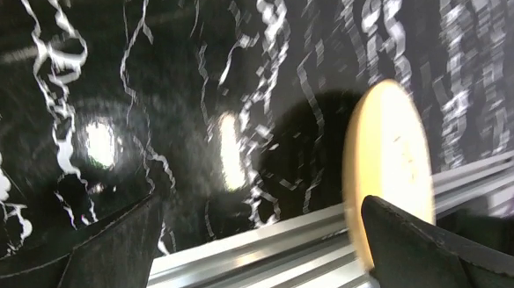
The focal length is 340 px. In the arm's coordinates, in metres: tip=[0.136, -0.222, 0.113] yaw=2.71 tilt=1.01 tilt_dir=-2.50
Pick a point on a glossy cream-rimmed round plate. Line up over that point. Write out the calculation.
Glossy cream-rimmed round plate: pixel (376, 167)
Spot straight below the gripper: (172, 186)
Gap right in the picture ≈ 0.142 m
Gap up in the picture ≈ 0.012 m
Picture right, in the arm's axes = (cos(yaw), sin(yaw)) = (cos(2.71), sin(2.71)) = (-0.908, 0.418)
Picture up, in the arm's axes = (-sin(yaw), cos(yaw)) = (-0.418, -0.908)
Move = gap right · picture right + gap up · picture up = 0.142 · (-0.908, 0.418) + 0.012 · (-0.418, -0.908) = (-0.134, 0.048) m
Goal = tip + move = (0.136, -0.222) + (-0.134, 0.048) = (0.002, -0.174) m
Distance to move = √((-0.134)² + 0.048²) = 0.142 m
Lined up before moving (within 0.02 m)? 0.142 ≥ 0.02, so no
